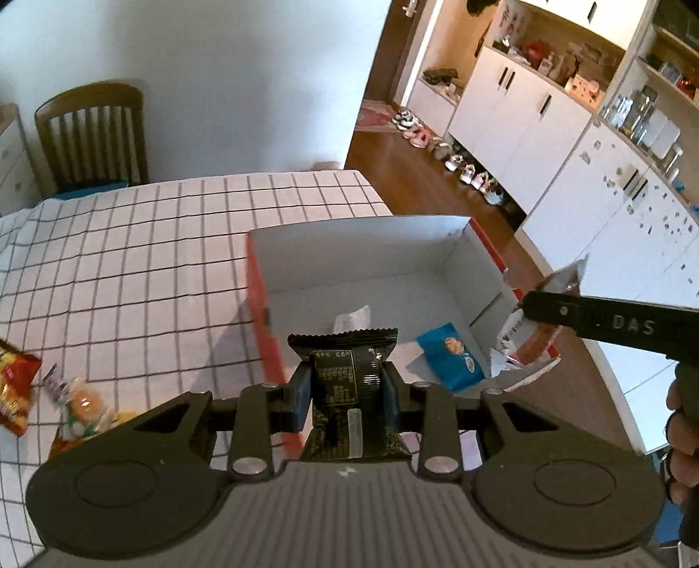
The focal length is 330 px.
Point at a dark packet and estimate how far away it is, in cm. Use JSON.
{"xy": [350, 428], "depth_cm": 11.3}
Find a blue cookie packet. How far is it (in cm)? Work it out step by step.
Position in the image: (450, 359)
Edge pixels: (432, 370), (466, 347)
Span in the image = √((466 - 432)² + (370 - 347)²) = 41 px
True span ≈ 4.8 cm
Depth = focal length · true span / span in the image = 330 · 4.8 / 41 = 38.6 cm
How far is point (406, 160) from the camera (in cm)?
218.9
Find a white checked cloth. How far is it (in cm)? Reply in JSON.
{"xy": [122, 286], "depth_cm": 34.3}
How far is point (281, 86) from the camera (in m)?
0.946
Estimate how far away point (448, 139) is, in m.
2.296
